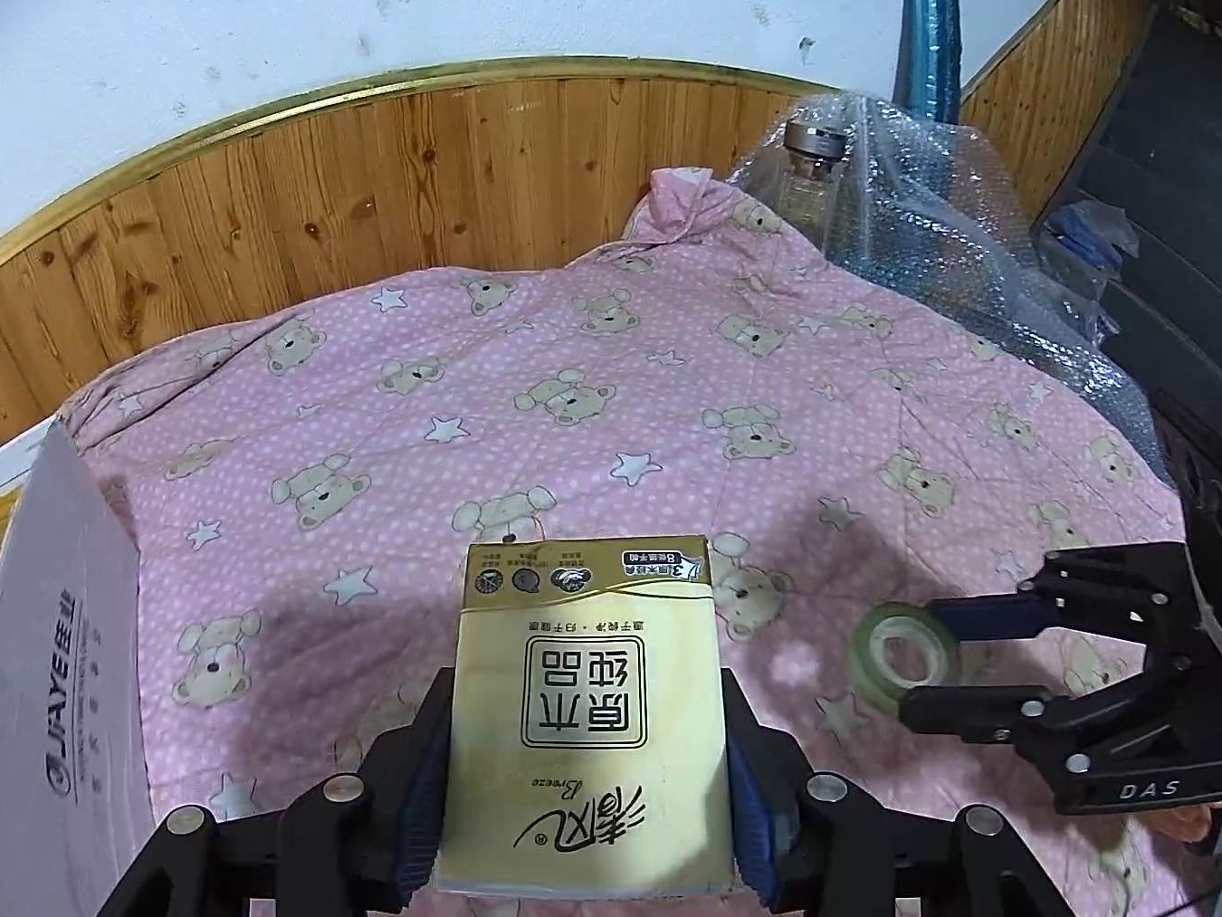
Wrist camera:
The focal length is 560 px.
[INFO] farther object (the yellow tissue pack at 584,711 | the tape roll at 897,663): the tape roll
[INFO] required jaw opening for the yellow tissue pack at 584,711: 5.1 centimetres
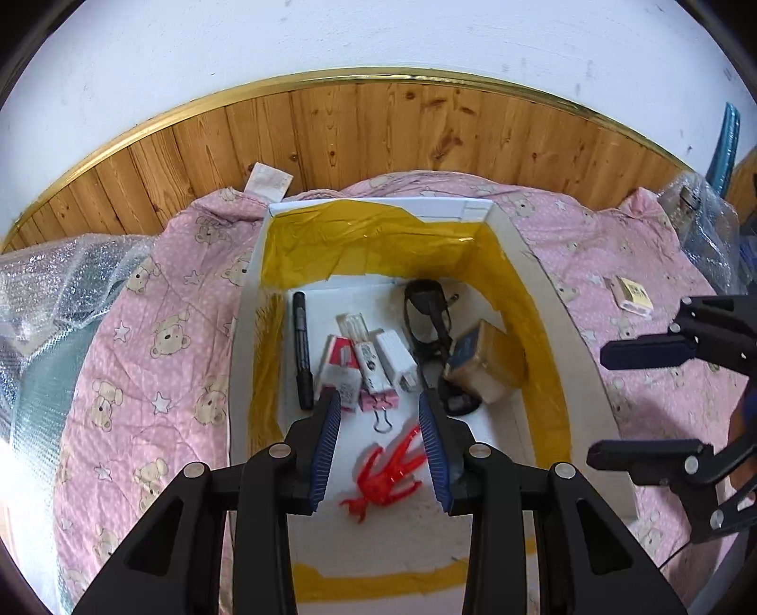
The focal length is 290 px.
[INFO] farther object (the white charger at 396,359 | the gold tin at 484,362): the white charger
